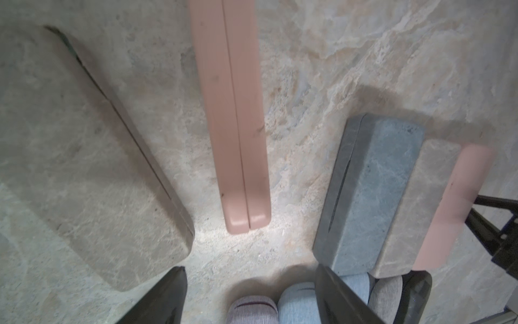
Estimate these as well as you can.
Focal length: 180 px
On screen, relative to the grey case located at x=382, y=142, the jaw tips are lower.
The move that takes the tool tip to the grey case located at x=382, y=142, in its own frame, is 120 millimeters right, 34 millimeters up and 97 millimeters forward.
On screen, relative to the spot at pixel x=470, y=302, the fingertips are higher.
